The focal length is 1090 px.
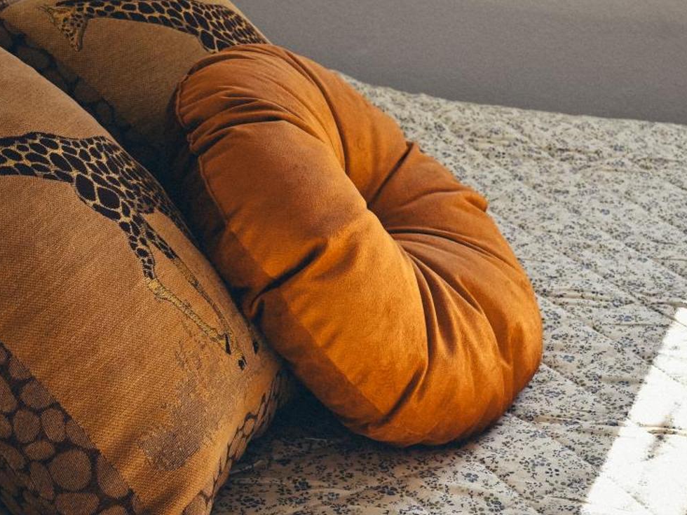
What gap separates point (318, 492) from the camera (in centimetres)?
103

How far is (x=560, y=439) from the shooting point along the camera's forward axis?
113 cm

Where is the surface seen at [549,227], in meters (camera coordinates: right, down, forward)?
(0.28, -0.04, 1.53)

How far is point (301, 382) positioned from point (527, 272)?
458mm

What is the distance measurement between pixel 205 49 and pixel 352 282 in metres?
0.44

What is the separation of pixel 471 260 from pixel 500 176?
466mm

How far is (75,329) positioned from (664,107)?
1864 mm

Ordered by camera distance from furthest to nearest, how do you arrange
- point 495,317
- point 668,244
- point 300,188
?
point 668,244 > point 495,317 > point 300,188

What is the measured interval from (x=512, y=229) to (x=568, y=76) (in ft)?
3.32

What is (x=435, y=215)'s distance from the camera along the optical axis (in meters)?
1.29

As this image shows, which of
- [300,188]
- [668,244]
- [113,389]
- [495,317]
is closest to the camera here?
[113,389]

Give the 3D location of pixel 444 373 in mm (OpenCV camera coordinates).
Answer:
(95, 109, 1044)

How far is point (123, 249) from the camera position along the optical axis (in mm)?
891

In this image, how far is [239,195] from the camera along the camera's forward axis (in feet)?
3.24

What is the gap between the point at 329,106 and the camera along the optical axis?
1.24m

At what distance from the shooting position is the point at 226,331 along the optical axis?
0.96 m

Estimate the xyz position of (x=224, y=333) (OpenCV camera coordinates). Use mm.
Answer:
(-104, 66, 951)

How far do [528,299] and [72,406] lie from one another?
586 mm

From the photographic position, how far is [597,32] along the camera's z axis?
2.38 m

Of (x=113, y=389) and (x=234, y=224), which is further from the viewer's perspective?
(x=234, y=224)

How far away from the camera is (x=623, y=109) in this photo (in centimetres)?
242

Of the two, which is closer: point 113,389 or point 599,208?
point 113,389

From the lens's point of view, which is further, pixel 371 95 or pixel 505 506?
pixel 371 95
